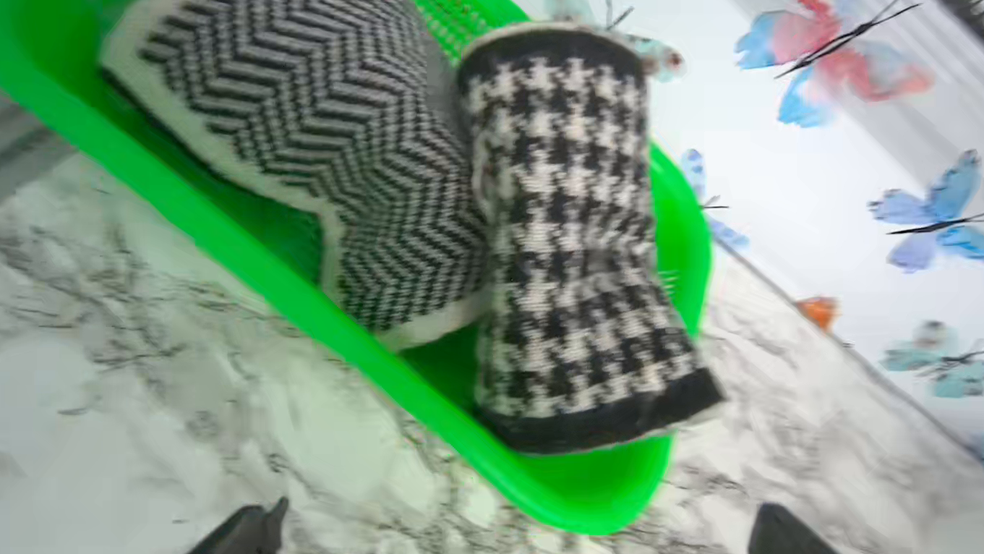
Determine the displacement, expressed in the gripper frame, that brings the fingertips to the green basket at (27, 31).
Options: left by 7.7 inches, down by 2.8 inches and forward by 6.1 inches | right by 7.7 inches, up by 2.8 inches and forward by 6.1 inches | right by 7.7 inches, down by 2.8 inches and forward by 6.1 inches | left by 7.7 inches, up by 2.8 inches and forward by 6.1 inches

left by 7.7 inches, up by 2.8 inches and forward by 6.1 inches

